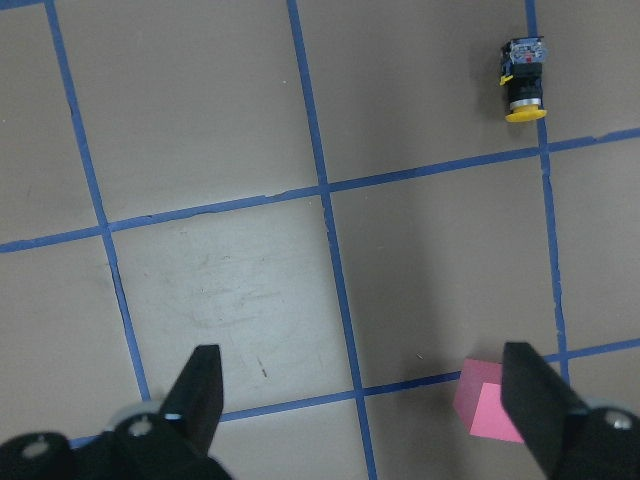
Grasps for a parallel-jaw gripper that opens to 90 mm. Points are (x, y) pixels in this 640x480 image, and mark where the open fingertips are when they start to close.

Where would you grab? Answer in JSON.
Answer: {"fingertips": [[486, 83], [548, 81]]}

